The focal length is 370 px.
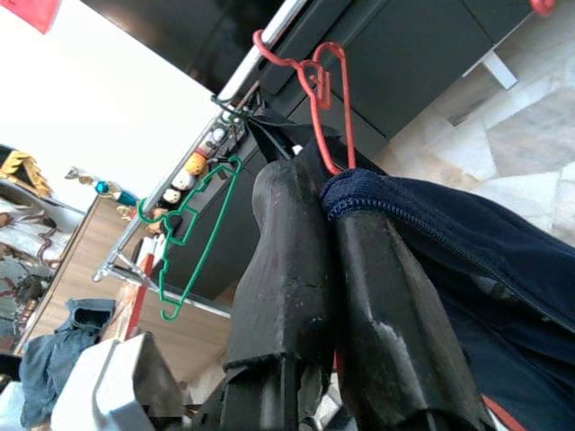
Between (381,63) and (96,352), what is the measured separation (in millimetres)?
901

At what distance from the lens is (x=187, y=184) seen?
147.6 centimetres

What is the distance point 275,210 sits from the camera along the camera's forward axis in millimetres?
74

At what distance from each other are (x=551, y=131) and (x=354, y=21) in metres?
0.567

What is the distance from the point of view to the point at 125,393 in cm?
11.4

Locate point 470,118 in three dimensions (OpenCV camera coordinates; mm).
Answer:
(561, -296, 1117)

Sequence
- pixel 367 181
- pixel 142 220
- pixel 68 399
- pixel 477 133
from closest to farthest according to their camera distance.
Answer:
pixel 367 181
pixel 68 399
pixel 142 220
pixel 477 133

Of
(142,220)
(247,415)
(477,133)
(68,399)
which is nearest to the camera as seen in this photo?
(247,415)

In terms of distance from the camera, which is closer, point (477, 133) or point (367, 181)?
point (367, 181)

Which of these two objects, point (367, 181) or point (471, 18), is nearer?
point (367, 181)

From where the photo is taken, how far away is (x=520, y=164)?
93.5cm

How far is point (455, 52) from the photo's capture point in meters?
0.874

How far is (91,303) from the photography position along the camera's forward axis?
1.038 meters

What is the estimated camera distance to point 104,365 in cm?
12.9

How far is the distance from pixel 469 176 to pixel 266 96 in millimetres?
655

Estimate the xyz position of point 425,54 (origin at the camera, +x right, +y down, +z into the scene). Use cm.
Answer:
(33.0, -38.5, 87.1)

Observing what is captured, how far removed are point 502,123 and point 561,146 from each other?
18.0cm

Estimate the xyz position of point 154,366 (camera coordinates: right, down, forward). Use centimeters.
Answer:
(-5.2, 5.9, 14.0)

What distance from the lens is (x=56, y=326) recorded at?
1.457 metres

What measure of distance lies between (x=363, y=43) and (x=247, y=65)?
45.3 centimetres

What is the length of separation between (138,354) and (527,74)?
4.073 ft

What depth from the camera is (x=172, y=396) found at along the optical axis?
0.481 feet

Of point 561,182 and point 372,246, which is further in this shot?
point 561,182
